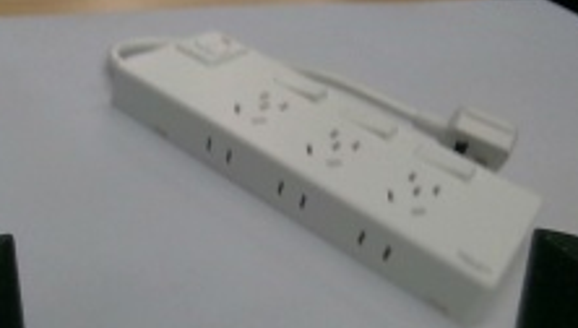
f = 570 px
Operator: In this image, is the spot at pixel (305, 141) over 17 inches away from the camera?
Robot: no
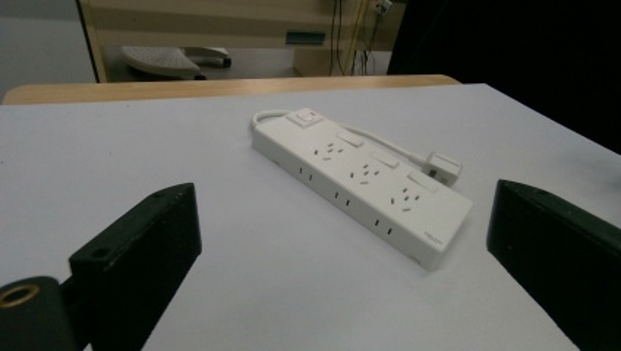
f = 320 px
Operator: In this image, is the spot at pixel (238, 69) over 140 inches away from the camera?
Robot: no
